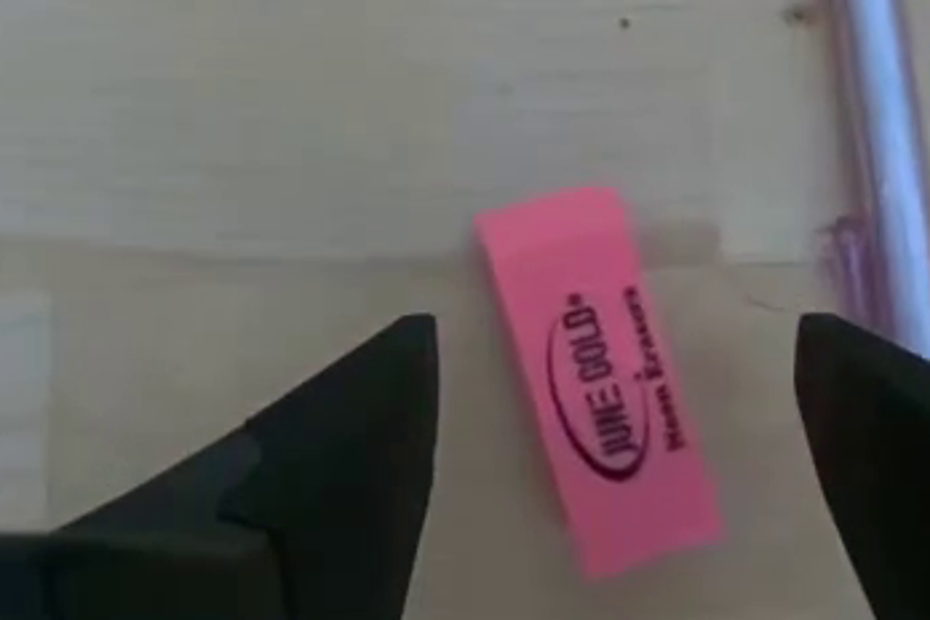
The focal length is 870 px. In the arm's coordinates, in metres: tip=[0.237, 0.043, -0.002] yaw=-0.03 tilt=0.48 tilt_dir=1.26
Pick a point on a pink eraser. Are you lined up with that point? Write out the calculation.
Pink eraser: pixel (618, 423)
Where the gripper would land: (614, 353)
Error right in the image ~ 0.000 m
Error up in the image ~ -0.009 m
Image right, in the arm's axes = (cos(yaw), sin(yaw)) = (cos(-0.03), sin(-0.03)) = (1.000, -0.030)
Image up, in the arm's axes = (-sin(yaw), cos(yaw)) = (0.030, 1.000)
Move = error right * image right + error up * image up = 0.000 * (1.000, -0.030) + (-0.009) * (0.030, 1.000) = (0.000, -0.009) m
Goal = tip + move = (0.237, 0.043) + (0.000, -0.009) = (0.237, 0.034) m
Length of the move = sqrt(0.000**2 + (-0.009)**2) = 0.009 m
Lined up (within 0.02 m)? 0.009 < 0.02, so yes
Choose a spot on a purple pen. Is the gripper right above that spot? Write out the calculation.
Purple pen: pixel (872, 68)
Where the gripper would land: (614, 353)
Error right in the image ~ 0.040 m
Error up in the image ~ 0.040 m
Image right, in the arm's axes = (cos(yaw), sin(yaw)) = (cos(-0.03), sin(-0.03)) = (1.000, -0.030)
Image up, in the arm's axes = (-sin(yaw), cos(yaw)) = (0.030, 1.000)
Move = error right * image right + error up * image up = 0.040 * (1.000, -0.030) + 0.040 * (0.030, 1.000) = (0.041, 0.039) m
Goal = tip + move = (0.237, 0.043) + (0.041, 0.039) = (0.278, 0.082) m
Length of the move = sqrt(0.041**2 + 0.039**2) = 0.057 m
Lined up (within 0.02 m)? 0.057 >= 0.02, so no
